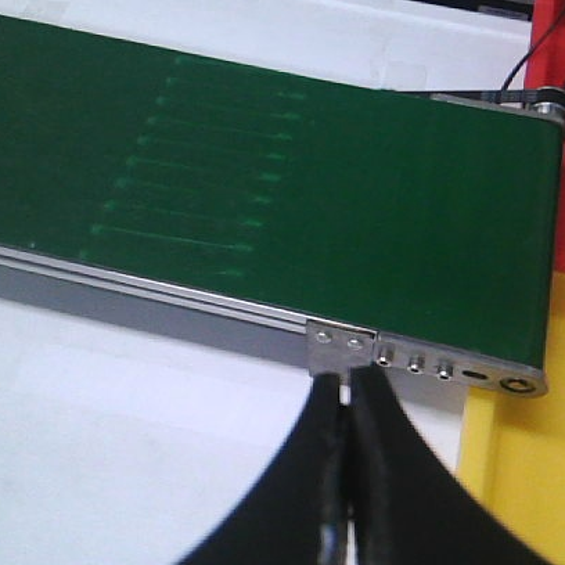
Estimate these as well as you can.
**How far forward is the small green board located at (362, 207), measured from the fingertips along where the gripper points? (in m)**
0.237

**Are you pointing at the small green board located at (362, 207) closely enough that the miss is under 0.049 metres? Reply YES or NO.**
YES

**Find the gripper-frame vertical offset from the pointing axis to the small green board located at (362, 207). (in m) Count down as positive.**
0.037

